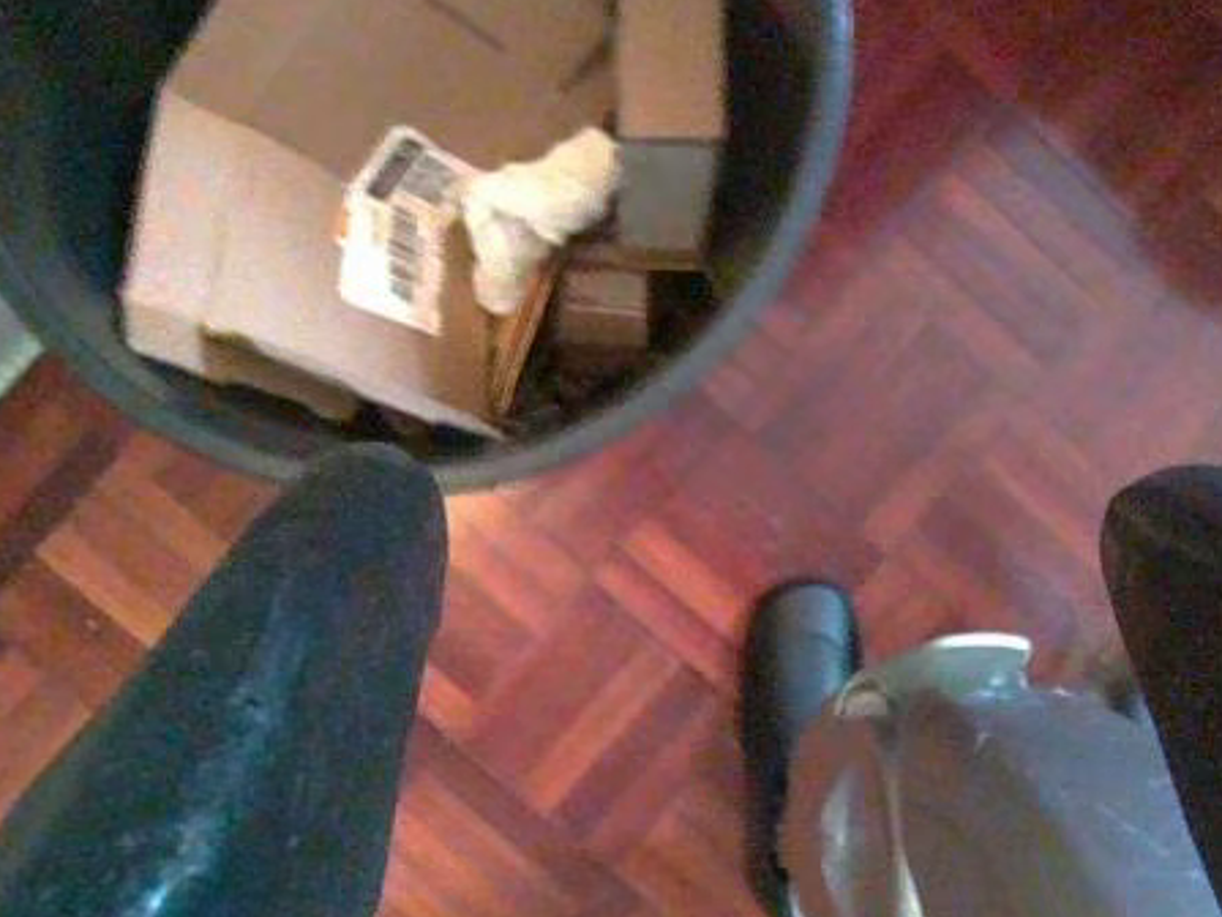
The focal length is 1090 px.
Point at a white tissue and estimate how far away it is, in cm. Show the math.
Position in the image: (522, 208)
Endpoints: (475, 265), (599, 128)
Span in pixels = sqrt((599 - 475)^2 + (265 - 128)^2) = 185 px
Physical span: about 7.7 cm
Distance = focal length * physical span / span in pixels = 1090 * 7.7 / 185 = 45.4 cm
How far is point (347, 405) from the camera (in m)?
0.427
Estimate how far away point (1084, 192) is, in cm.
65.6
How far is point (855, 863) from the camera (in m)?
0.352
